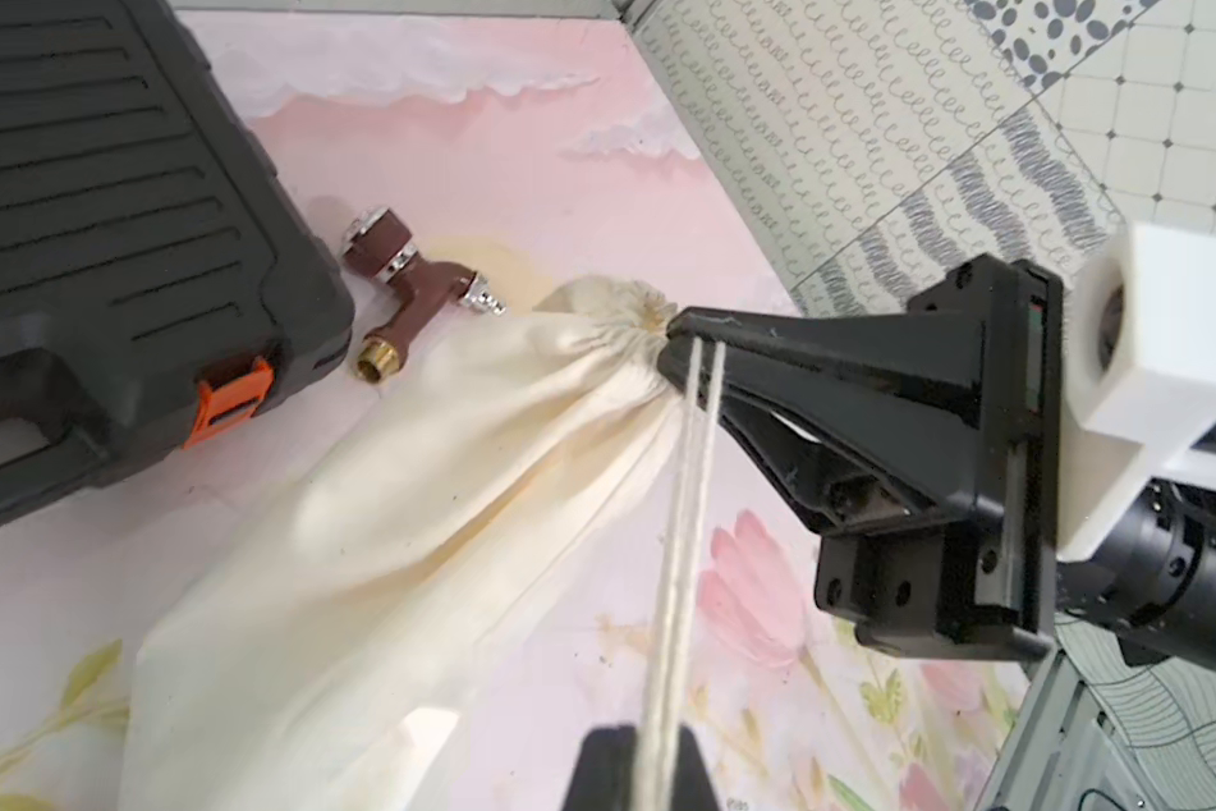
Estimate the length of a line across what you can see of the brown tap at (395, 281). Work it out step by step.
Physical size ≈ 7.0 cm
Opposite edges: (361, 221), (422, 327)
Apparent size = sqrt((422 - 361)^2 + (327 - 221)^2) = 122 px
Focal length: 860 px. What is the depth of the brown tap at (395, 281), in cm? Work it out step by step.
Distance = focal length * physical size / apparent size = 860 * 7.0 / 122 = 49.3 cm
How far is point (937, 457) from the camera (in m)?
0.21
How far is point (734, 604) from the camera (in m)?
0.60
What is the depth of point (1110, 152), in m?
0.71
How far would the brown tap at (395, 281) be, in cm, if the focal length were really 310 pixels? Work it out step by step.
Distance = focal length * physical size / apparent size = 310 * 7.0 / 122 = 17.8 cm
